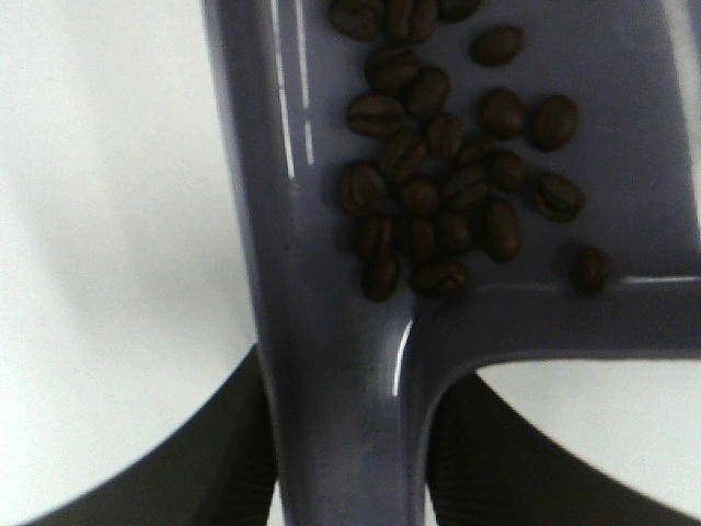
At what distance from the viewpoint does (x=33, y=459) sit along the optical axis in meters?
0.165

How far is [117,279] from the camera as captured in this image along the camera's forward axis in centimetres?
13.3

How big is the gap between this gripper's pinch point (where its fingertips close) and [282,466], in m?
0.023

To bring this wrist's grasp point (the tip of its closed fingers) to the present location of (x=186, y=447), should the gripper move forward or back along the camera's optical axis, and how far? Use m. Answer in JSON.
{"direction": "back", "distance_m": 0.044}

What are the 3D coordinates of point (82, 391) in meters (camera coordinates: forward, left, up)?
(0.151, 0.073, -0.042)

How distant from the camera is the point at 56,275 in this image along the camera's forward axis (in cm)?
13.5

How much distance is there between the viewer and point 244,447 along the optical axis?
0.274 ft

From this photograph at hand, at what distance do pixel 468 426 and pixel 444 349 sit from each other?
2.7 cm

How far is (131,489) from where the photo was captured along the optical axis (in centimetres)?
6.7

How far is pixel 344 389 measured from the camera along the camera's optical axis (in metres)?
0.123

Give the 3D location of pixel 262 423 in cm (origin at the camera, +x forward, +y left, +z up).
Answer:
(9.7, 1.5, -3.3)

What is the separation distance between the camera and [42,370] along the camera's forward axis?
14.9 cm

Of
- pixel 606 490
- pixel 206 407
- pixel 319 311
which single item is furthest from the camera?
pixel 319 311

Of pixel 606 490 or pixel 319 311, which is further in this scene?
pixel 319 311

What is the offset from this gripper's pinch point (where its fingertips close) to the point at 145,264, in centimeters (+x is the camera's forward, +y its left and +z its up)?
(0.9, 4.8, 2.6)

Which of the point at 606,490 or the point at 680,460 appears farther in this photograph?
the point at 680,460

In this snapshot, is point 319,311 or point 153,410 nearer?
point 319,311

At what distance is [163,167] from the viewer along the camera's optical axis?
118mm

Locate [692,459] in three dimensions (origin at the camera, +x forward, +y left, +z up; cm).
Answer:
(12.9, -8.2, -5.2)

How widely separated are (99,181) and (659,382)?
134 millimetres

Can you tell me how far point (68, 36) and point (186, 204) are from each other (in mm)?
40

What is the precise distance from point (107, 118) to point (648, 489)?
0.154 m

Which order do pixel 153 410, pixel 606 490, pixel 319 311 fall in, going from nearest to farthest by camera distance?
pixel 606 490 < pixel 319 311 < pixel 153 410

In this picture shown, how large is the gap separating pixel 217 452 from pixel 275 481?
42 millimetres

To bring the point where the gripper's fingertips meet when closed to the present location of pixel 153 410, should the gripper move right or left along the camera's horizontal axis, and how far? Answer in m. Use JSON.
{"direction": "left", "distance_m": 0.053}

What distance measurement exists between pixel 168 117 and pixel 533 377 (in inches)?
3.95

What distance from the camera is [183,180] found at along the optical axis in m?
0.119
